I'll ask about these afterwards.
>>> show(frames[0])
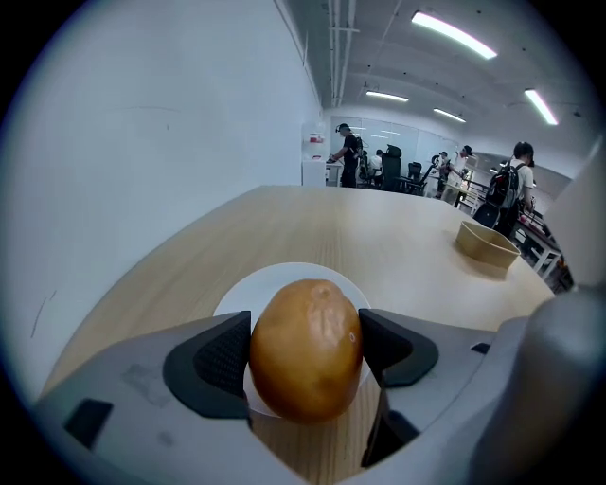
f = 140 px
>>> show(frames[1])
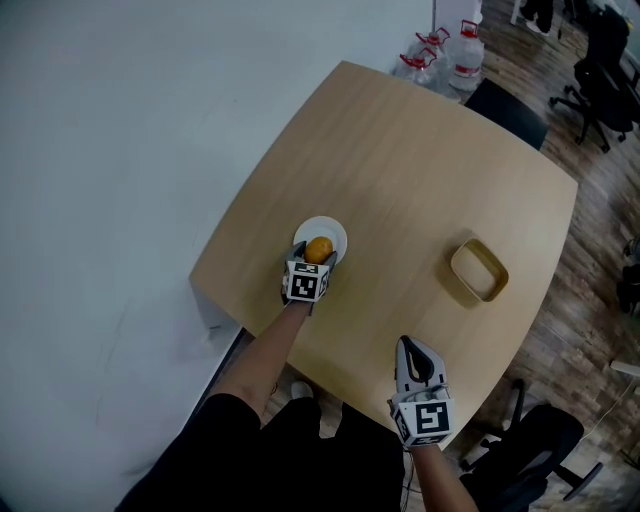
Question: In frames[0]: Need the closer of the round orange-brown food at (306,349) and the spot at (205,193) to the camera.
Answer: round orange-brown food at (306,349)

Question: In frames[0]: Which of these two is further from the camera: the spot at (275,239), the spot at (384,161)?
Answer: spot at (384,161)

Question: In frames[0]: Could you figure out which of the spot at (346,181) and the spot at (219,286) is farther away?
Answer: spot at (346,181)

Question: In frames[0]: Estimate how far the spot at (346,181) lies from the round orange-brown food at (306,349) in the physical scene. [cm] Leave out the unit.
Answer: 293.2

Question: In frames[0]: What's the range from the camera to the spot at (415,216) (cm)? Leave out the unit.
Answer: 35.1

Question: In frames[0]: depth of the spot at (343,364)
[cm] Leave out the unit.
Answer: 7.3

